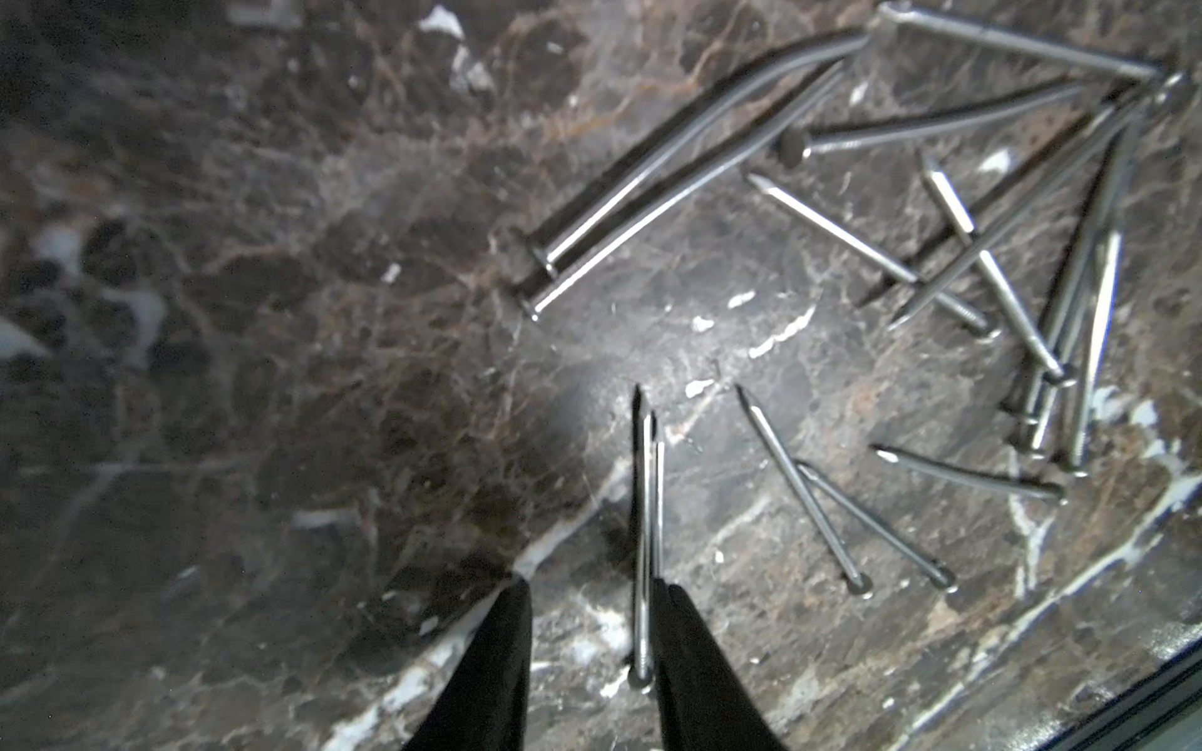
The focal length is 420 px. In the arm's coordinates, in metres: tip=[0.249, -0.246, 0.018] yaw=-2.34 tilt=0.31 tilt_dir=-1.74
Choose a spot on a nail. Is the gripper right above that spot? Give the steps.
Nail: pixel (978, 321)
Spot straight below the gripper: (585, 586)
Error right in the image ≈ 0.094 m
Error up in the image ≈ 0.056 m
Image right, in the arm's axes = (cos(yaw), sin(yaw)) = (cos(-2.34), sin(-2.34)) = (-0.696, -0.718)
Image up, in the arm's axes = (-sin(yaw), cos(yaw)) = (0.718, -0.696)
Move = error right · image right + error up · image up = 0.094 · (-0.696, -0.718) + 0.056 · (0.718, -0.696) = (-0.025, -0.106) m
New position = tip + move = (0.249, -0.246) + (-0.025, -0.106) = (0.224, -0.352) m
Length of the move = √((-0.025)² + (-0.106)²) = 0.109 m
Lined up (within 0.02 m)? 0.109 ≥ 0.02, so no
